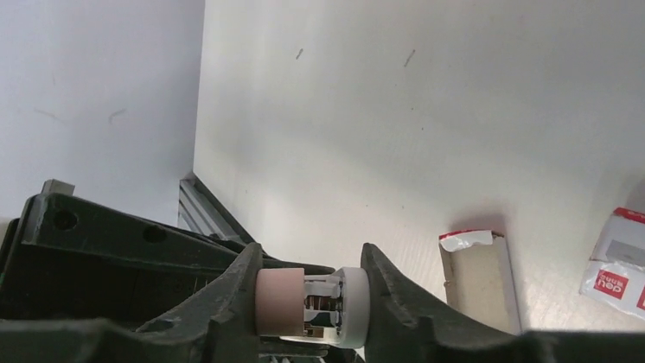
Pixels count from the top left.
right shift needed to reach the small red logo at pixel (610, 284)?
Yes.
